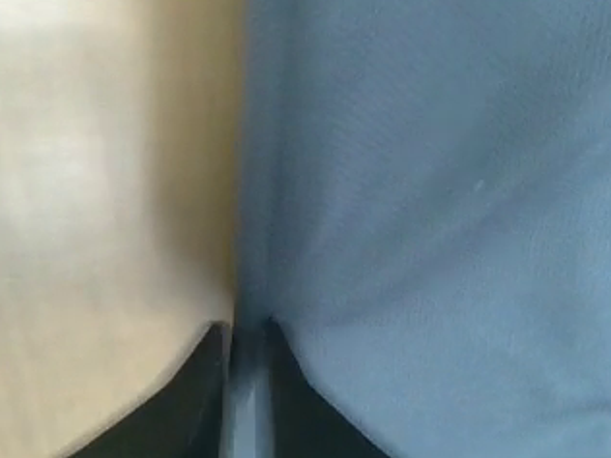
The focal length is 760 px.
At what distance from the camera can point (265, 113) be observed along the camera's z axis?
137 mm

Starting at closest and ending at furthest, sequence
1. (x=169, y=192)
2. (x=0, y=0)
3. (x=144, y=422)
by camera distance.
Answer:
(x=144, y=422) → (x=0, y=0) → (x=169, y=192)

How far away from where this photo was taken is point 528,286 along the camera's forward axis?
160 mm

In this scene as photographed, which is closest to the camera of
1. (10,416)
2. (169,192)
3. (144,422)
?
(144,422)

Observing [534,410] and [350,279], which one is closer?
[350,279]

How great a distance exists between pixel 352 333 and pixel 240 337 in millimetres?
25

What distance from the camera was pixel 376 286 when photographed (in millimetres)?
156

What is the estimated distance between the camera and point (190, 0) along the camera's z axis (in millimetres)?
126

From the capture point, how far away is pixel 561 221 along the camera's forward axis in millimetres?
154

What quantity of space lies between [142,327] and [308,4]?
0.245 feet

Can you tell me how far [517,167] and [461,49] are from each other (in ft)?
0.086

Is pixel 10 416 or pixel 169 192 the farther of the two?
pixel 10 416

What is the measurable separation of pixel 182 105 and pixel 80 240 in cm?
3.5

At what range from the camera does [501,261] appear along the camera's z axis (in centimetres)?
15.6

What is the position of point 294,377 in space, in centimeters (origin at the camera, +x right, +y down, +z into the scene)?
(-0.2, 2.2, 11.3)

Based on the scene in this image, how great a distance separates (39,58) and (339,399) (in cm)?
9.4

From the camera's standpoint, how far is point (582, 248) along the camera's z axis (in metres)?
0.157

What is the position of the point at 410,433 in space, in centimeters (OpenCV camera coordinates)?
(2.4, 4.7, 17.4)

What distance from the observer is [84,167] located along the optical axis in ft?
0.457

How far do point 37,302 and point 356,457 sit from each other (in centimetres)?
9.3

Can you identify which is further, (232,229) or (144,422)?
(232,229)

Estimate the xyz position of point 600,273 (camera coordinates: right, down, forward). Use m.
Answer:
(0.061, 0.009, 0.160)

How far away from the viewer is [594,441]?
0.179m
